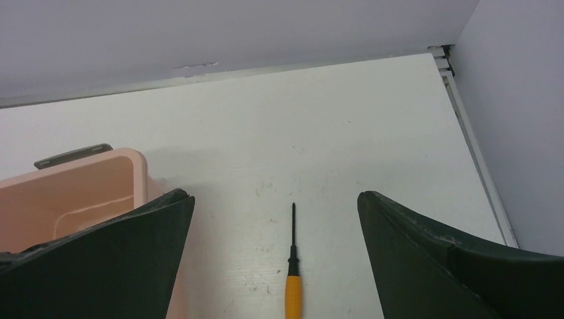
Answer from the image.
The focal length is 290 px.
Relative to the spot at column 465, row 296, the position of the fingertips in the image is higher.
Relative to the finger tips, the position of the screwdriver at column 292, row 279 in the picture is lower.
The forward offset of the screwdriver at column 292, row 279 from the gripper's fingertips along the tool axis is 4.2cm.
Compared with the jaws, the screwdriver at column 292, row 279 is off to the right.
